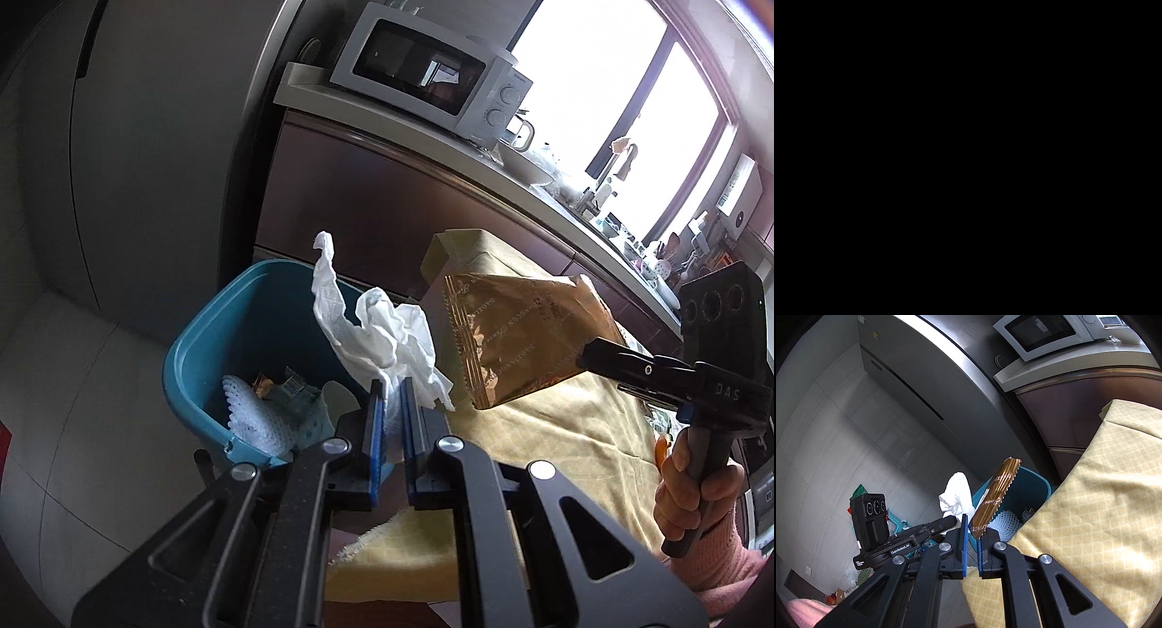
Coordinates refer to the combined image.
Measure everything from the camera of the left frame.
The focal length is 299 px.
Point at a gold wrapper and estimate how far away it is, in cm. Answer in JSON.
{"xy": [527, 338], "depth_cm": 16.8}
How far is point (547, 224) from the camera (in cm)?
57.3
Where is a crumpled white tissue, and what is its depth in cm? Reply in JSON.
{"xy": [381, 333], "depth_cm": 12.6}
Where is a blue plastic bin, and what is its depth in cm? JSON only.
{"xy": [203, 358], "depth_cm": 22.0}
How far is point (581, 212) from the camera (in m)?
1.012
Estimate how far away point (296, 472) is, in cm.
6.8
